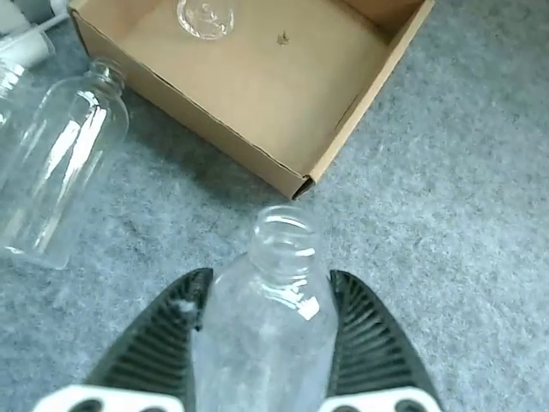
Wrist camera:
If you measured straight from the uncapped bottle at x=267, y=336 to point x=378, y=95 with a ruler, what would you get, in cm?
My estimate is 21.0 cm.
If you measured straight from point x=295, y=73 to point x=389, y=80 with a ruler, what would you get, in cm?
My estimate is 6.9 cm.
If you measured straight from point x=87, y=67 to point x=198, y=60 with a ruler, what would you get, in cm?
My estimate is 6.5 cm.
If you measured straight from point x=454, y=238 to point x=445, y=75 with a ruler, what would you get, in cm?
My estimate is 12.2 cm.
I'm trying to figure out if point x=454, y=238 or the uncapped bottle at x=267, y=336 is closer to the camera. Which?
It looks like the uncapped bottle at x=267, y=336 is nearer.
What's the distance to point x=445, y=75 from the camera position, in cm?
Looks like 28.7 cm.
